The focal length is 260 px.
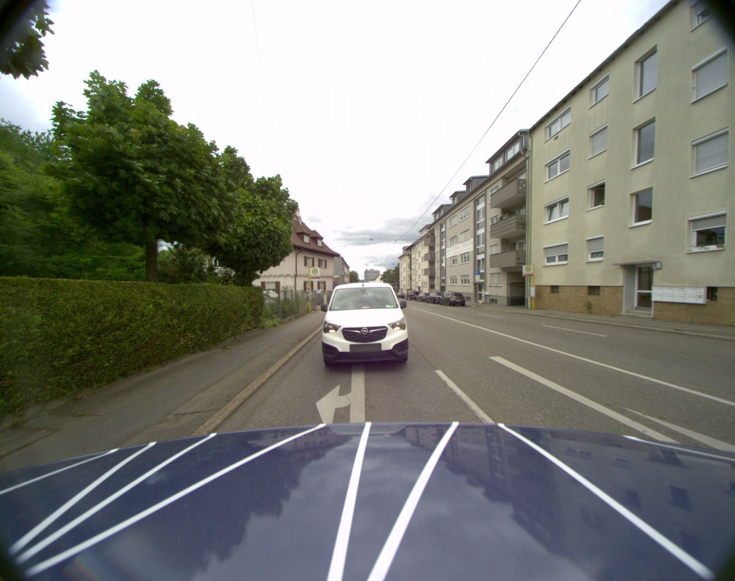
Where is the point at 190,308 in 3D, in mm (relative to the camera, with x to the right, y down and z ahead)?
(-3816, 322, 5526)

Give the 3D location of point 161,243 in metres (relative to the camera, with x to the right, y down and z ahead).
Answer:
(-3.78, -0.91, 4.69)

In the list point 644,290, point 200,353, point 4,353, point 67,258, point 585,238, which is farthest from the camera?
point 585,238

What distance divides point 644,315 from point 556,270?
5.75 m

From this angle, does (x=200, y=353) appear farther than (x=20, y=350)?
Yes

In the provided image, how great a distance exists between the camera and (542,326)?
11.5 meters

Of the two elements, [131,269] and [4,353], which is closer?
[4,353]

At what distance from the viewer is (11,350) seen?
273 cm

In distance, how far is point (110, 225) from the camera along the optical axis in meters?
4.21

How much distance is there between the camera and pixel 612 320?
40.8 feet

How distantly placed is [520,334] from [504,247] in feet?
57.3

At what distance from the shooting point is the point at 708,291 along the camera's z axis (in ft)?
32.0

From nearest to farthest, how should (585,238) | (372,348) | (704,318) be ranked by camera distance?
(372,348), (704,318), (585,238)

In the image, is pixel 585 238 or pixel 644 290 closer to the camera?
pixel 644 290

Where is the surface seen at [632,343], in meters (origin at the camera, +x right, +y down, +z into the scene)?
(7.79, 1.49, 7.63)

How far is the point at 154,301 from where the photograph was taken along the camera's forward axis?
465 cm

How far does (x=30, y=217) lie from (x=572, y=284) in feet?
76.2

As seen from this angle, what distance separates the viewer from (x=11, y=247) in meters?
6.72

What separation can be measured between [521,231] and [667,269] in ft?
34.1

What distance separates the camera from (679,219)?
1047cm

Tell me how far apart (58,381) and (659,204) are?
18906 millimetres

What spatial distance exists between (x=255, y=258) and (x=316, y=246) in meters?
24.9

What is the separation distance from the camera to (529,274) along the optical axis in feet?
61.7
